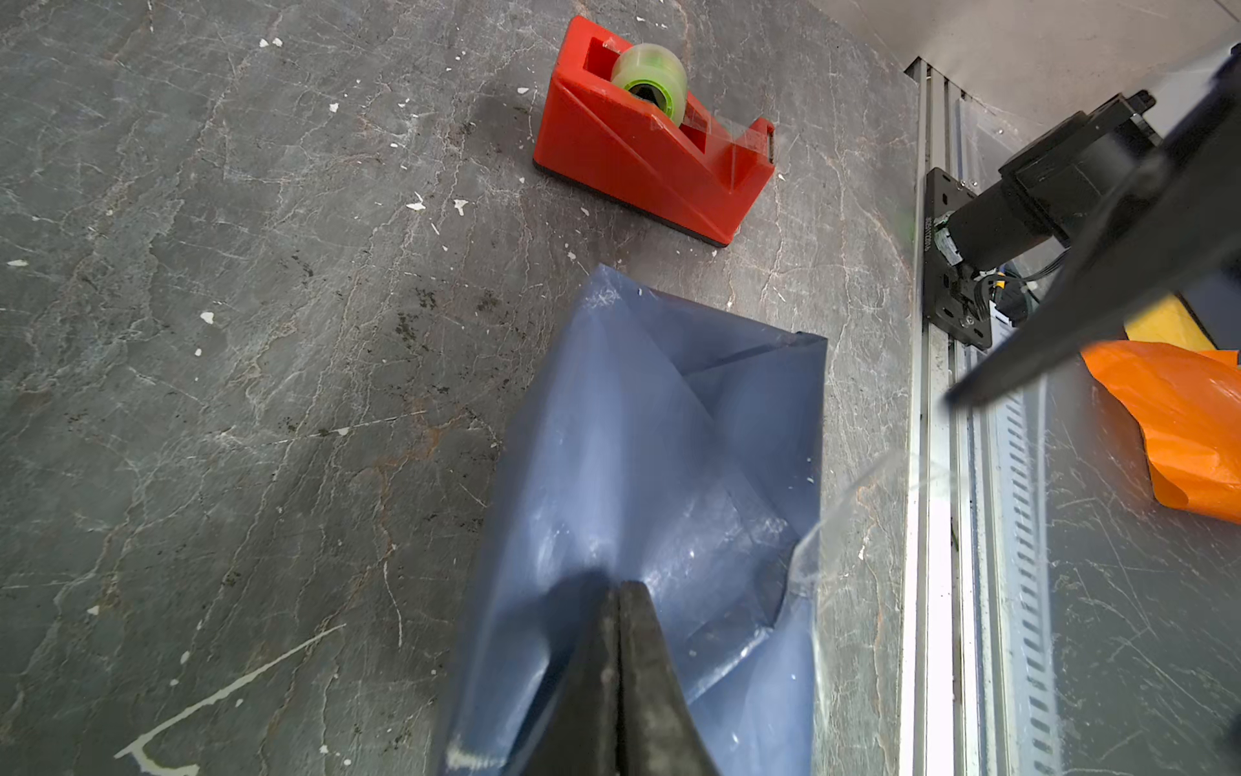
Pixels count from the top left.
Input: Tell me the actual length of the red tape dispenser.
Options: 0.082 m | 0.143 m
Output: 0.143 m
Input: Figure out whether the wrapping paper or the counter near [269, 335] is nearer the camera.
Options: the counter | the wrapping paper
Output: the wrapping paper
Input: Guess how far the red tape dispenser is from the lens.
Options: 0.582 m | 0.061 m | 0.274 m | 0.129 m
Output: 0.274 m
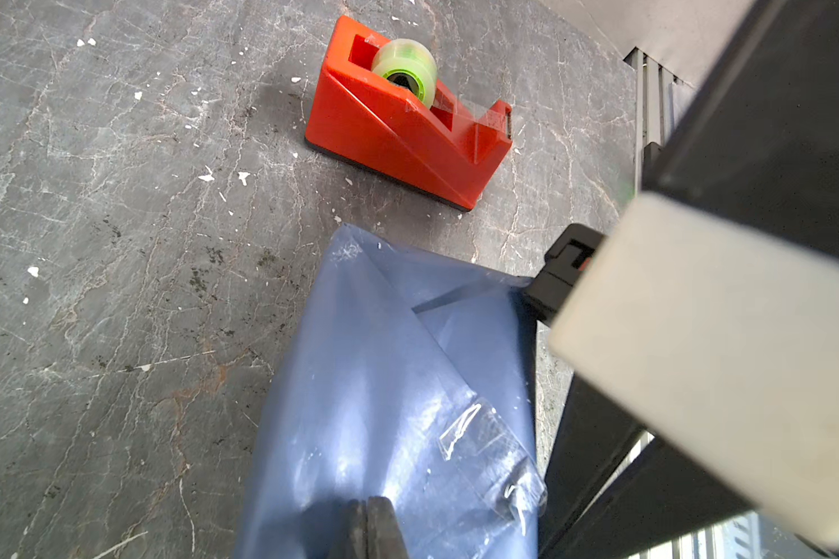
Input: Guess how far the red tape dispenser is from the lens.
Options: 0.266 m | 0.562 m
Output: 0.266 m
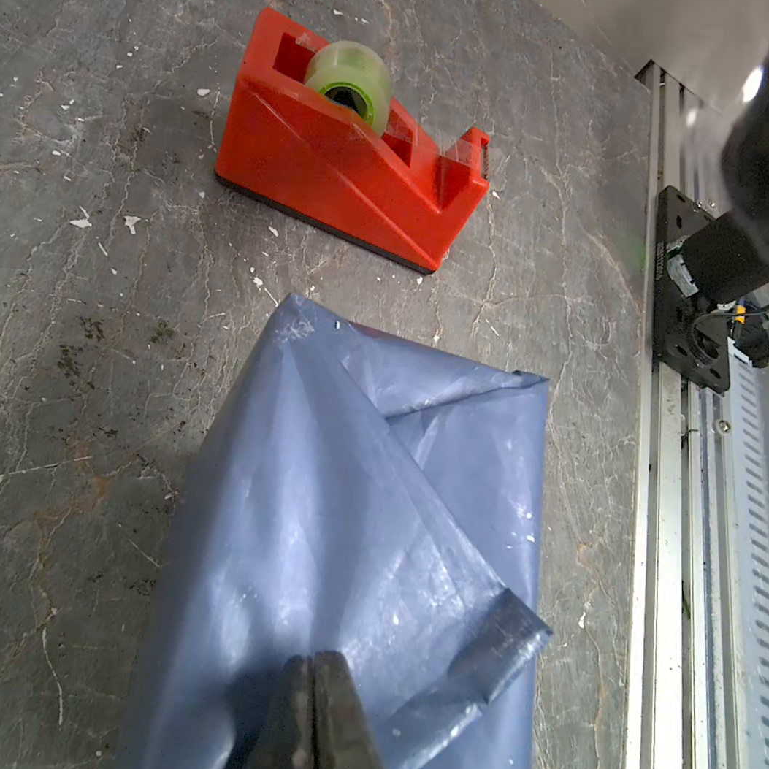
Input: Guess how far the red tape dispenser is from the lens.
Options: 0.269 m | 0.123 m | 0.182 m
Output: 0.269 m
